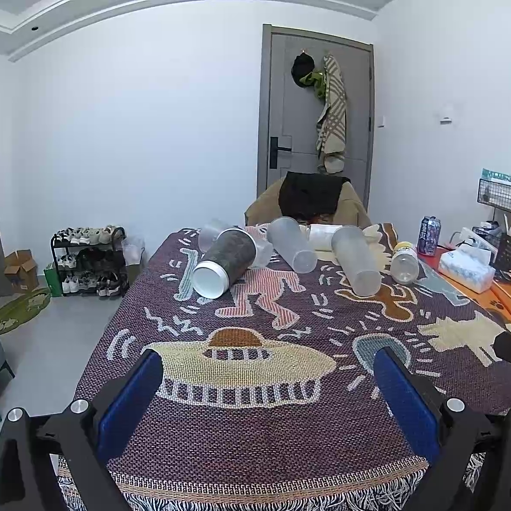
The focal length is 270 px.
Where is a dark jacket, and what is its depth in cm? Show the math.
Pixel: (314, 200)
Edge pixels: (279, 193), (338, 201)
Apparent size = sqrt((338 - 279)^2 + (201 - 193)^2) = 60 px
Real size ≈ 28.2 cm
Distance from the camera = focal length * real size / apparent size = 270 * 28.2 / 60 = 126.9 cm
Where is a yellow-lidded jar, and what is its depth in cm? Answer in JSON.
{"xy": [405, 262], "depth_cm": 49.7}
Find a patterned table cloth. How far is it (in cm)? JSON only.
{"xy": [268, 430], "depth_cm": 21.8}
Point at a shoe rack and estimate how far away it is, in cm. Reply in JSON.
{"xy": [91, 262], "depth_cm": 173.5}
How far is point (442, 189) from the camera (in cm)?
114.2
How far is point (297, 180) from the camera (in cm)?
122.3
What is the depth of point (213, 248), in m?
0.46
